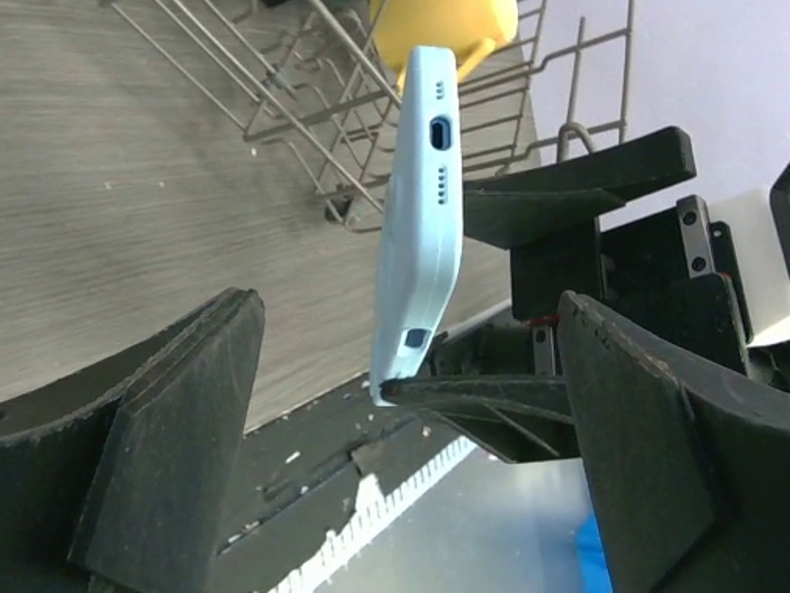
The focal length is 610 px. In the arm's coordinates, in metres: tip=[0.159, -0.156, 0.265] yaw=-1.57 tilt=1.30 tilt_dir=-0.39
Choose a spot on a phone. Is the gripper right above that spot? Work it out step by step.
Phone: at (425, 223)
Where the gripper would land: (406, 297)
Gap right in the image ≈ -0.004 m
Gap up in the image ≈ 0.016 m
Image right, in the arm's axes = (cos(yaw), sin(yaw)) = (cos(-1.57), sin(-1.57)) = (0.001, -1.000)
Image up, in the arm's axes = (-sin(yaw), cos(yaw)) = (1.000, 0.001)
Move = gap right × image right + gap up × image up = -0.004 × (0.001, -1.000) + 0.016 × (1.000, 0.001) = (0.016, 0.004) m
Target = tip + move = (0.159, -0.156) + (0.016, 0.004) = (0.175, -0.152) m
Length of the move = √(0.016² + 0.004²) = 0.016 m
Lined up (within 0.02 m)? 0.016 < 0.02, so yes
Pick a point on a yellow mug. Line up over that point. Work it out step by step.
Yellow mug: at (459, 8)
Where the gripper would land: (406, 297)
Gap right in the image ≈ 0.236 m
Gap up in the image ≈ 0.246 m
Image right, in the arm's axes = (cos(yaw), sin(yaw)) = (cos(-1.57), sin(-1.57)) = (0.001, -1.000)
Image up, in the arm's axes = (-sin(yaw), cos(yaw)) = (1.000, 0.001)
Move = gap right × image right + gap up × image up = 0.236 × (0.001, -1.000) + 0.246 × (1.000, 0.001) = (0.246, -0.236) m
Target = tip + move = (0.159, -0.156) + (0.246, -0.236) = (0.405, -0.392) m
Length of the move = √(0.246² + (-0.236)²) = 0.341 m
Lined up to begin with (within 0.02 m)? 0.341 ≥ 0.02, so no
